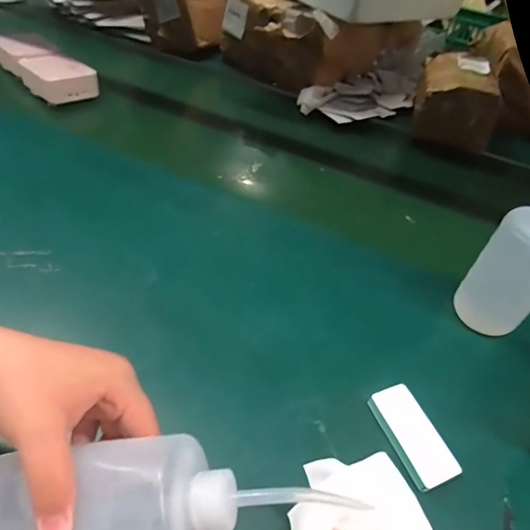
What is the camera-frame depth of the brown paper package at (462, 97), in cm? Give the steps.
Edge pixels: (463, 52), (437, 144)
Real size across the view ≈ 18.7 cm
Apparent size = sqrt((463 - 437)^2 + (144 - 52)^2) = 96 px
Focal length ≈ 430 px
Depth = focal length * real size / apparent size = 430 * 18.7 / 96 = 83.8 cm
